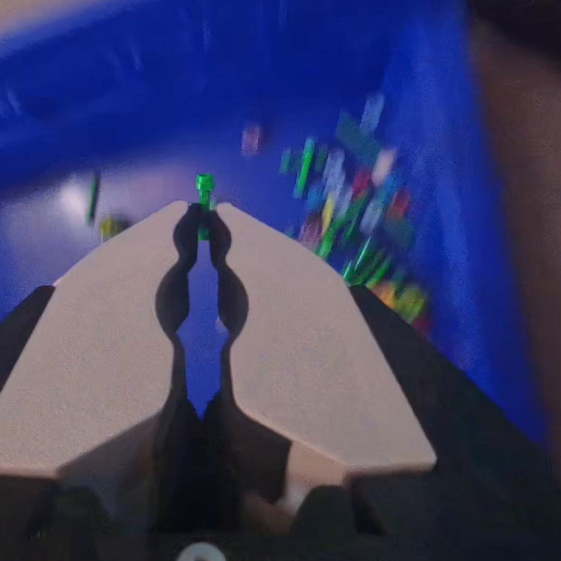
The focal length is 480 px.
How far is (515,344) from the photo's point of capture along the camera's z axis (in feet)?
0.555

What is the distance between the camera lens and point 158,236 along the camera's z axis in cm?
10.7

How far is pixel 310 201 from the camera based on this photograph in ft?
0.698

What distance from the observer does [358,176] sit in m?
0.211

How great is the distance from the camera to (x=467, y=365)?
182 millimetres

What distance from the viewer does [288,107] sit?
8.31 inches

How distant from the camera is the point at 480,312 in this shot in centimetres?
16.9

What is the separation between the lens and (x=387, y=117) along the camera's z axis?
0.209m

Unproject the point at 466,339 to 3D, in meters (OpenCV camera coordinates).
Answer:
(0.061, 0.019, 0.177)

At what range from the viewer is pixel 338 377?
0.261 ft
